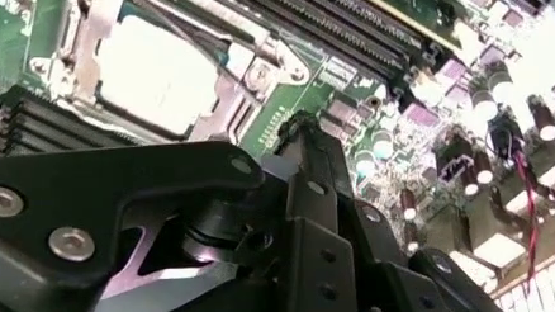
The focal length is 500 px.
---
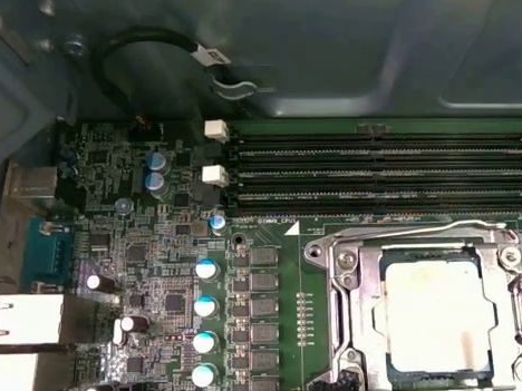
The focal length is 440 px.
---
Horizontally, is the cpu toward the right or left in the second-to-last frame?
Left
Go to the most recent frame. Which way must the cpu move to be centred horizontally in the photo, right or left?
Left
